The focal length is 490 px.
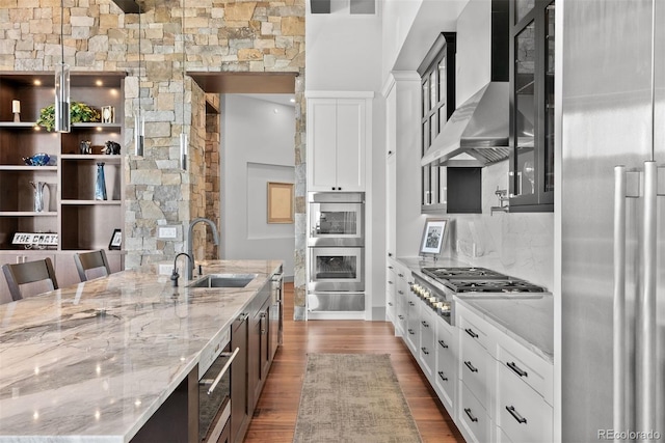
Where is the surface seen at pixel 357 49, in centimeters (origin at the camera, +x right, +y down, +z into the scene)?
(32, -219, 628)

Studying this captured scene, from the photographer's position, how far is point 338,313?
20.1 ft

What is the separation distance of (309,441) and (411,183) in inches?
128

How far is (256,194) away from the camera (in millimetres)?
9508

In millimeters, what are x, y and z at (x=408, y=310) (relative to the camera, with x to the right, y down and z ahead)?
(675, 789, 4367)

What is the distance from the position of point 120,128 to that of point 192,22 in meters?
1.64

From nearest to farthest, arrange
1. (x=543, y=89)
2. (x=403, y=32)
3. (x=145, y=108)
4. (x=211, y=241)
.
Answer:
(x=543, y=89) < (x=403, y=32) < (x=145, y=108) < (x=211, y=241)

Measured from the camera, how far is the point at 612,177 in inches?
45.1

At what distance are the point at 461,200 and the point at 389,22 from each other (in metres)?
2.54

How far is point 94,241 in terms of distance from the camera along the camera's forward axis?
6500 mm

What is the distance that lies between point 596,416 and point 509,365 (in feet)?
2.42

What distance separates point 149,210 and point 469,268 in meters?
4.08

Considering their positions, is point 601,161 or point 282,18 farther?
point 282,18

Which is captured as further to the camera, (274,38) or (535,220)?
(274,38)

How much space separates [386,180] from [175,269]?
142 inches

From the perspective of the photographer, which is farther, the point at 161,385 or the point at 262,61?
the point at 262,61

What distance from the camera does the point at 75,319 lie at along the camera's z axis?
2.05 meters

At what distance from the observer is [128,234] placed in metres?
6.17

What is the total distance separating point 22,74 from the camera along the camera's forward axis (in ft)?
19.9

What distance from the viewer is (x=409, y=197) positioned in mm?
5430

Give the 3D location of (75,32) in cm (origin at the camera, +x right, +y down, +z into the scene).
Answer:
(-319, -234, 613)

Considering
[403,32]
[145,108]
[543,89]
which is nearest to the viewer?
[543,89]

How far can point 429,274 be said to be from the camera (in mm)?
3539
